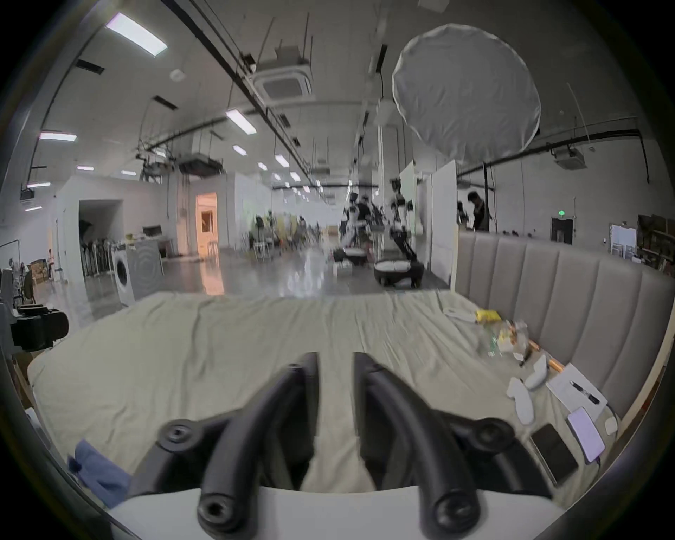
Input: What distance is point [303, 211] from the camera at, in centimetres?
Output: 716.4 centimetres from the camera.
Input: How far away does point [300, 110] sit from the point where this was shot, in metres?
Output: 5.347 metres, roughly.
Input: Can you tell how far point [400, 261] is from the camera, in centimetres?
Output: I'd estimate 269.2 centimetres.
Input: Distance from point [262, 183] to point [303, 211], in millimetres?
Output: Close to 2096 millimetres.
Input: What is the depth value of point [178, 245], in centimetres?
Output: Approximately 571.7 centimetres.
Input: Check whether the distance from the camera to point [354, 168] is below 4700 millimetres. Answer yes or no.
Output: No.
